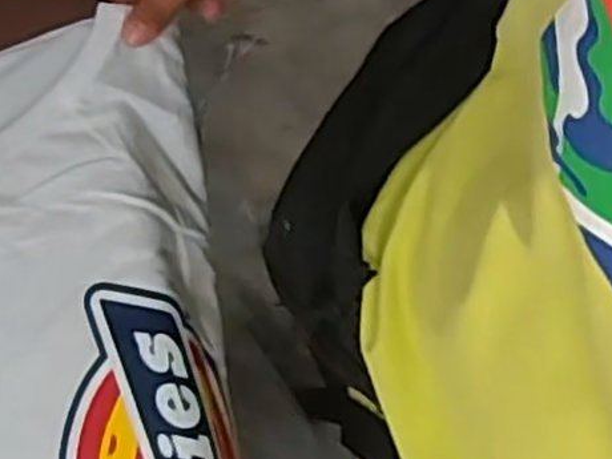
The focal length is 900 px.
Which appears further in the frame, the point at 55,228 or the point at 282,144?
the point at 282,144

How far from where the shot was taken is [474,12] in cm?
40.2

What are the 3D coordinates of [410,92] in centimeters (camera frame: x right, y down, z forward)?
(4.6, -6.1, 40.8)

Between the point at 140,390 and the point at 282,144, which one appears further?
the point at 282,144

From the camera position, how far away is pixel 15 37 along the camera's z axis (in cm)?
48.7

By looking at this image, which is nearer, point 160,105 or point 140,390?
point 140,390

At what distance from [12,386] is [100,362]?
0.044 metres

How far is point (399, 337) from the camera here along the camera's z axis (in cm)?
34.8

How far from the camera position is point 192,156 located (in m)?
0.509

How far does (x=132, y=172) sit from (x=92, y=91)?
0.163 feet

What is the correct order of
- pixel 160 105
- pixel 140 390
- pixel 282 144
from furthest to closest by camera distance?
pixel 282 144 > pixel 160 105 > pixel 140 390

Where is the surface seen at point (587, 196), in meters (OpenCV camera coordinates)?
(0.066, -0.008, 0.225)

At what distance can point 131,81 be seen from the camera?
480 millimetres

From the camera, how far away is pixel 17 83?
0.473 meters

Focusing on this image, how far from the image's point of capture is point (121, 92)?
0.478 meters

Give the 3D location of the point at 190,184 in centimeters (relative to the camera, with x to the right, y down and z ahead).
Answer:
(-6.6, -2.6, 51.1)

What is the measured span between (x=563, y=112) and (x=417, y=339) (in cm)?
13.6

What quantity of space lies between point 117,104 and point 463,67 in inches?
7.48

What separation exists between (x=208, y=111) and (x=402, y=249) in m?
1.029

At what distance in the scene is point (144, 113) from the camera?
0.488m

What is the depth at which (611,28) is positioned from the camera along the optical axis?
0.699ft

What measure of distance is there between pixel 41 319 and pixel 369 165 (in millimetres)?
180

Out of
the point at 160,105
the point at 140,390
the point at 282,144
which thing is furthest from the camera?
the point at 282,144
